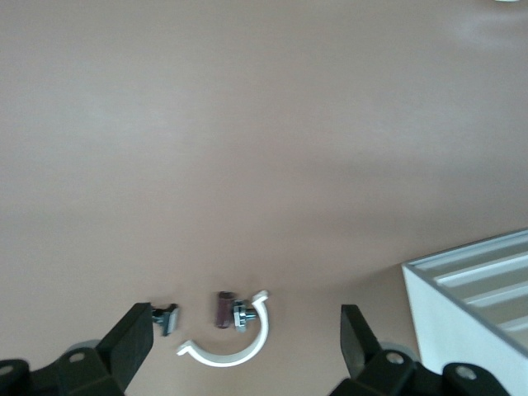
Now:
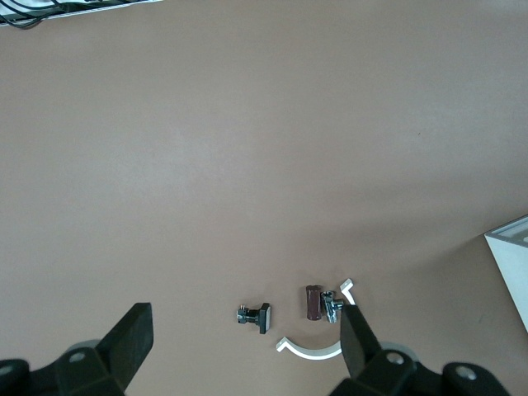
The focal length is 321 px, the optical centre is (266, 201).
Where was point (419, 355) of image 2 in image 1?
[320, 370]
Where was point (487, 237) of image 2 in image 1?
[403, 267]
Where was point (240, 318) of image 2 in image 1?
hidden
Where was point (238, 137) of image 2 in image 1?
[166, 121]
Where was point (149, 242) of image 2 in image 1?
[48, 222]
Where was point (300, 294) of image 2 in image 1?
[211, 300]
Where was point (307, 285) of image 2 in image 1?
[220, 290]
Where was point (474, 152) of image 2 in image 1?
[409, 182]
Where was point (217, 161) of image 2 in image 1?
[139, 144]
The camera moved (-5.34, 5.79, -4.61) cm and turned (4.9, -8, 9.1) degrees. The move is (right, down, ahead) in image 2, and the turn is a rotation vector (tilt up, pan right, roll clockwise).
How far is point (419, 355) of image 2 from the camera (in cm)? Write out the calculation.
Same point in image 1: (320, 370)
Lens distortion: small
Corrected for the turn = (320, 370) rotated by (-4.9, 8, -9.1) degrees = (403, 399)
Parallax in y = 399 - 355 = 44 px
Pixels from centre = 399 - 201 = 198 px
Depth = (focal length * move down - pixels from centre * move ahead) / parallax = (321 * 5.79 - 198 * (-4.61)) / 44 = (1858.59 - (-912.78)) / 44 = 2771.37 / 44 = 63.0 cm
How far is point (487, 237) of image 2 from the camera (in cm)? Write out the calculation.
Same point in image 1: (403, 267)
Lens distortion: small
Corrected for the turn = (403, 267) rotated by (-4.9, 8, -9.1) degrees = (475, 274)
Parallax in y = 274 - 237 = 37 px
Pixels from centre = 274 - 201 = 73 px
Depth = (focal length * move down - pixels from centre * move ahead) / parallax = (321 * 5.79 - 73 * (-4.61)) / 37 = (1858.59 - (-336.53)) / 37 = 2195.12 / 37 = 59.3 cm
